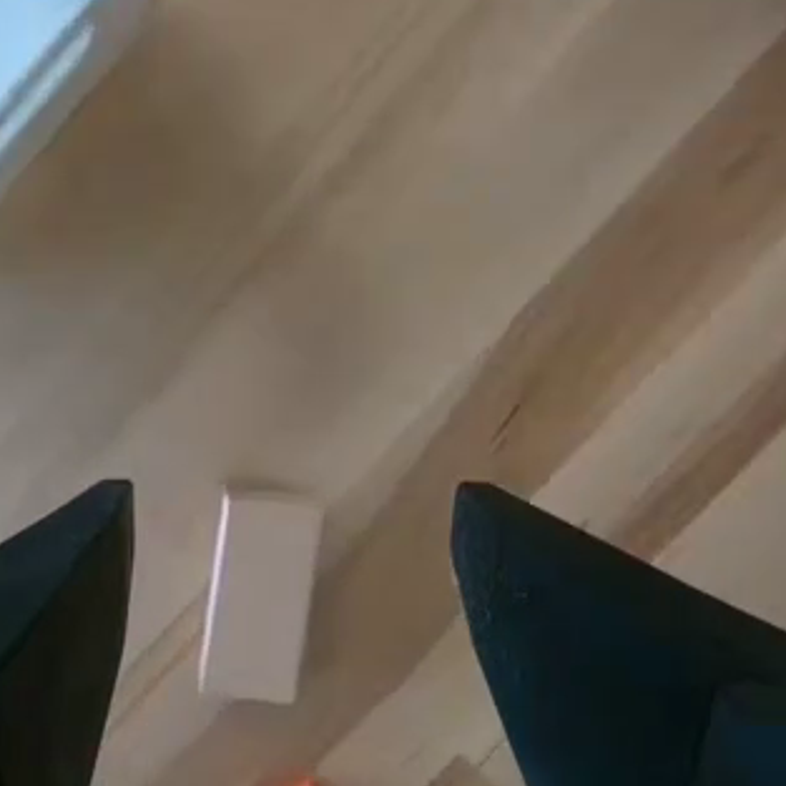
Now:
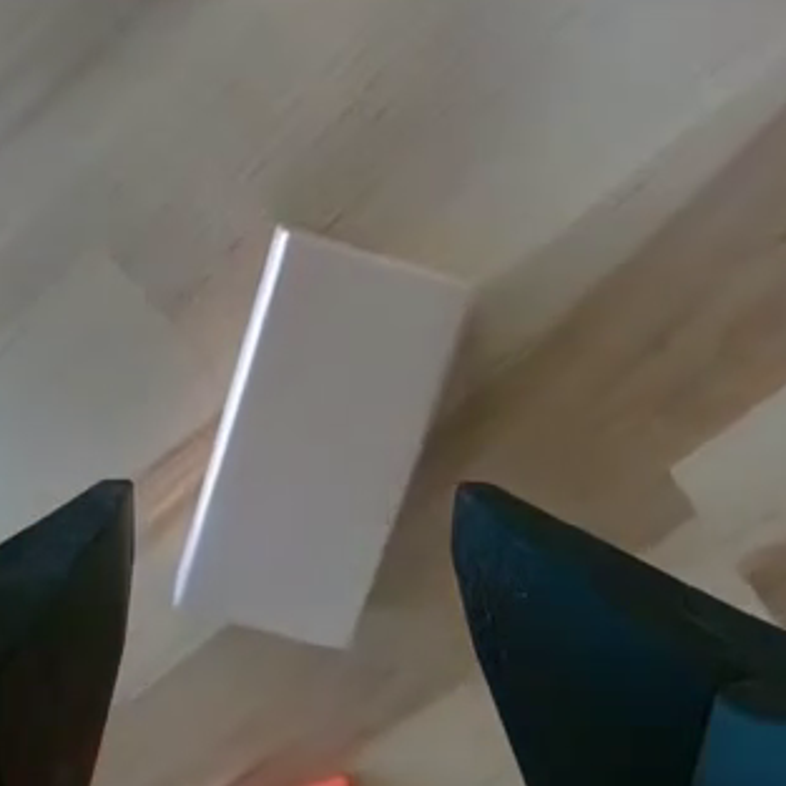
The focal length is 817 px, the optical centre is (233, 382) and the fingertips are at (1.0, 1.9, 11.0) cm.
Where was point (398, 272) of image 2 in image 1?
[283, 509]
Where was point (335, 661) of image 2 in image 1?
[292, 713]
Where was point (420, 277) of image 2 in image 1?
[295, 510]
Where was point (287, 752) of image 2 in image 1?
[271, 773]
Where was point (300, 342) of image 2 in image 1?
[242, 550]
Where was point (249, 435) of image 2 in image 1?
[225, 598]
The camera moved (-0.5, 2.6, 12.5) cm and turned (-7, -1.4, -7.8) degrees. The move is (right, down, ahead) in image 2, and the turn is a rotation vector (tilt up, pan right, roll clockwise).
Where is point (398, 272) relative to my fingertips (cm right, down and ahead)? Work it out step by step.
Match in image 1: (283, 509)
Lens distortion: small
Corrected for the turn = (283, 509) rotated by (7, 1.4, 7.8) degrees = (292, 415)
Parallax in y = 415 - 272 = 143 px
Pixels from centre = 415 - 382 = 33 px
Depth = (focal length * move down - pixels from centre * move ahead) / parallax = (817 * 2.6 - 33 * 12.5) / 143 = (2124.2 - 412.5) / 143 = 1711.7 / 143 = 12.0 cm
Right of the camera = (x - centre x) * depth / focal length = (398 - 233) * 12.0 / 817 = 2.4 cm
Down from the camera = (y - centre y) * depth / focal length = (272 - 382) * 12.0 / 817 = -1.6 cm
Offset = (right, down, depth) - fingertips = (2.4, -1.6, 12.0) - (1.0, 1.9, 11.0) = (1.4, -3.5, 1.0) cm
If I closed now, would that point be between the fingertips? no
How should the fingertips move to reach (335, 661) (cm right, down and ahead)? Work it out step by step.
Match in image 1: (292, 713)
Lens distortion: small
Corrected for the turn = (292, 713) rotated by (7, 1.4, 7.8) degrees = (272, 608)
Parallax in x = 272 - 335 = -63 px
Pixels from centre = 272 - 233 = 39 px
Depth = (focal length * move right - pixels from centre * move ahead) / parallax = (817 * (-0.5) - 39 * 12.5) / (-63) = (-408.5 - 487.5) / (-63) = -896 / (-63) = 14.2 cm
Right of the camera = (x - centre x) * depth / focal length = (335 - 233) * 14.2 / 817 = 1.8 cm
Down from the camera = (y - centre y) * depth / focal length = (661 - 382) * 14.2 / 817 = 4.8 cm
Offset = (right, down, depth) - fingertips = (1.8, 4.8, 14.2) - (1.0, 1.9, 11.0) = (0.8, 2.9, 3.2) cm
If I closed now, would that point be between the fingertips? no
